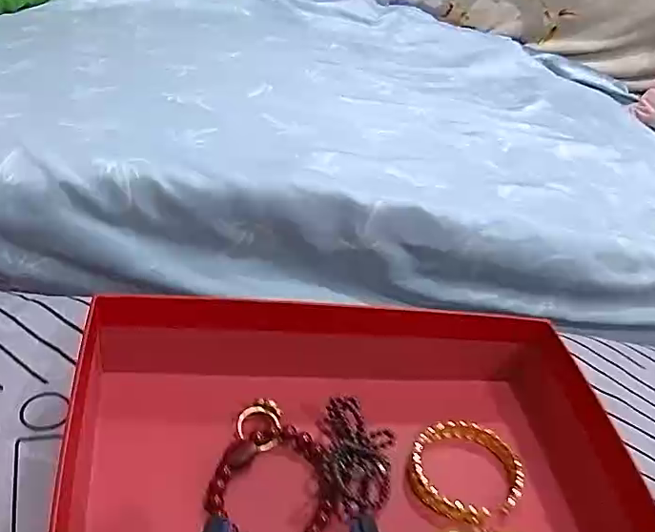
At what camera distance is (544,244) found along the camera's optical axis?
0.45 m

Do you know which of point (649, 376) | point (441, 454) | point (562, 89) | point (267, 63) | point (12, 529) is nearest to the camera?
point (12, 529)

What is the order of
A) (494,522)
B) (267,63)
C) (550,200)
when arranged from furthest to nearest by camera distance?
(267,63), (550,200), (494,522)

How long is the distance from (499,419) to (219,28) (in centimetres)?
68.0

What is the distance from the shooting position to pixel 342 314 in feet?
0.93

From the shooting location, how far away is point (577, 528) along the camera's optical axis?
25.0cm

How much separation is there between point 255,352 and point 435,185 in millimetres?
245

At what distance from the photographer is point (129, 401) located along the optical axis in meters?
0.26

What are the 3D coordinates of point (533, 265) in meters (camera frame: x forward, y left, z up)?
(0.451, -0.164, 0.005)

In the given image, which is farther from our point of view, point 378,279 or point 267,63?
point 267,63

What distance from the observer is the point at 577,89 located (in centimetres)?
103.1

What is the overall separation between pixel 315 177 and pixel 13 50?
44.5 centimetres

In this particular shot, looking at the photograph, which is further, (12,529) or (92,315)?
(92,315)

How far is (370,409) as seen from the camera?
11.44 inches

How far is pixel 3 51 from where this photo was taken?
0.59m

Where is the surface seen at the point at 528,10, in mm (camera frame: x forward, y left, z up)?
(1105, -420, 551)

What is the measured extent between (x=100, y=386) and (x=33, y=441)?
0.04 meters

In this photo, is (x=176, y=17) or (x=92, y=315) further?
(x=176, y=17)

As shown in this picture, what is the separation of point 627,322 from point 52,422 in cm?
47.7

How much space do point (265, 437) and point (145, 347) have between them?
0.07 meters

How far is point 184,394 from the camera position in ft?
0.90

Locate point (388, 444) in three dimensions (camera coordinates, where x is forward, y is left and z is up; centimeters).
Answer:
(26.5, -2.9, -8.3)

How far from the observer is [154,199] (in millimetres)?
385
